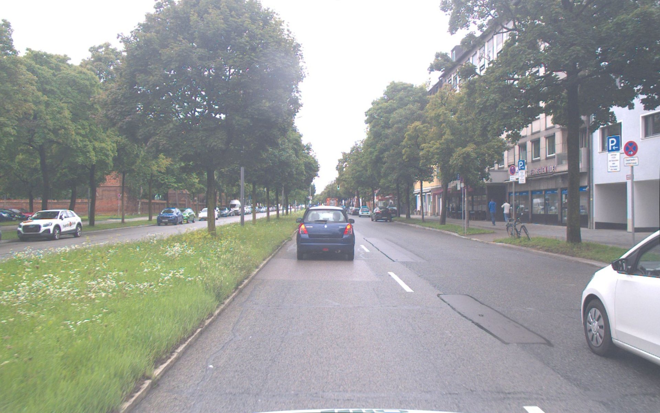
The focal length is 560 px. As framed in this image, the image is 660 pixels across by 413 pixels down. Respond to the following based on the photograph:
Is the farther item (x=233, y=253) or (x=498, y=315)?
(x=233, y=253)

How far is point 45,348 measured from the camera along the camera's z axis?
4691 mm

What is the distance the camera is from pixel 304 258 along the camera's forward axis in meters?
15.5

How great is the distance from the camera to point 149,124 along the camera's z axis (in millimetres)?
18895

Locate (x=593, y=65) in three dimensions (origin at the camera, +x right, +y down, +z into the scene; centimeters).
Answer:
(770, -390, 1656)

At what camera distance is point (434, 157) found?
107 feet

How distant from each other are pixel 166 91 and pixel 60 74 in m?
18.3

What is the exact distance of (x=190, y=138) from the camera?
18.6m

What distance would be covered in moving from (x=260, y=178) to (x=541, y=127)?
19.2 m

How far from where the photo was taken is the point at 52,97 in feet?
104

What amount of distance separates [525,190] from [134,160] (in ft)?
96.4

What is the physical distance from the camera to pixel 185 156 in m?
22.6

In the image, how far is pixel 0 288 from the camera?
7.46m

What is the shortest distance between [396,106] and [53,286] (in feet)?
158

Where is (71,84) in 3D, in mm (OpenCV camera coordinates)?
(-16604, -7122, 34891)

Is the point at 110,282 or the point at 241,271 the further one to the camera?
the point at 241,271

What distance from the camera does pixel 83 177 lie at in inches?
1943

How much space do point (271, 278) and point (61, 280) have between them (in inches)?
186

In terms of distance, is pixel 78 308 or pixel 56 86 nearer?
pixel 78 308

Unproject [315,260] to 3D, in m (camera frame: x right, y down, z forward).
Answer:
(-0.55, 1.53, 15.52)

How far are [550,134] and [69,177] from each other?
39.2 metres

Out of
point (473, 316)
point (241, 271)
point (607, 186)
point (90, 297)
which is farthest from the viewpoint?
point (607, 186)

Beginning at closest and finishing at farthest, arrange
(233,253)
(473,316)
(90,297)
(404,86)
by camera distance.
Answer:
(90,297) < (473,316) < (233,253) < (404,86)
